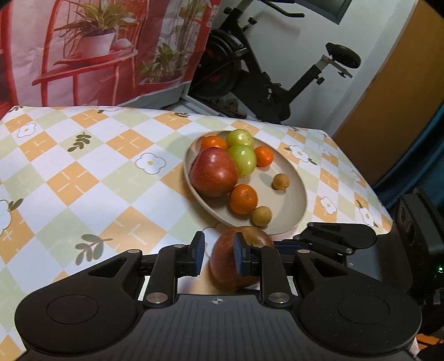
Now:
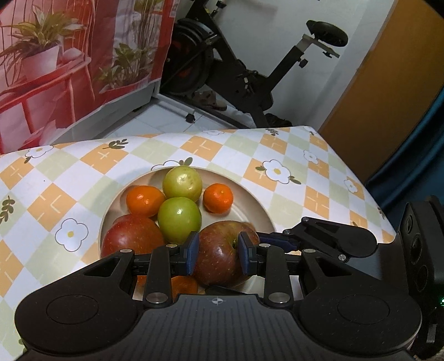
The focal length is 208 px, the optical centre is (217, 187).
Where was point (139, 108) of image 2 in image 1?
[167, 106]
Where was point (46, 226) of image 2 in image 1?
[126, 155]
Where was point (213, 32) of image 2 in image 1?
[243, 45]
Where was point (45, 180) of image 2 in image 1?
[122, 126]
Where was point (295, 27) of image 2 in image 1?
[316, 48]
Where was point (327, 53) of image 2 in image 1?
[342, 73]
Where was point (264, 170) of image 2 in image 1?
[290, 150]
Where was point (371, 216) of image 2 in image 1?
[372, 201]
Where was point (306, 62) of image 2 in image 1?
[322, 80]
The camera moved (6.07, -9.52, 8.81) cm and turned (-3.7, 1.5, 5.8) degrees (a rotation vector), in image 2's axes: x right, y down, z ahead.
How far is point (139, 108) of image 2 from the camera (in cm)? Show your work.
Match in image 1: (167, 106)
Lens distortion: too large to triangulate
Depth ≈ 112.3 cm
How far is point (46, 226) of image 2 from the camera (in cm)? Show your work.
Match in image 1: (126, 155)
Lens distortion: too large to triangulate
Depth ≈ 18.1 cm
